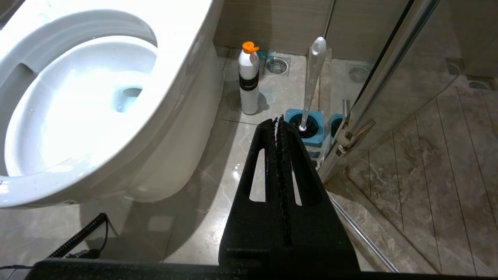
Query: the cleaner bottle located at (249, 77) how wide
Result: 0.059 metres.
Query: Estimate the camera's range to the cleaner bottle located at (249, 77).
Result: 0.721 metres.
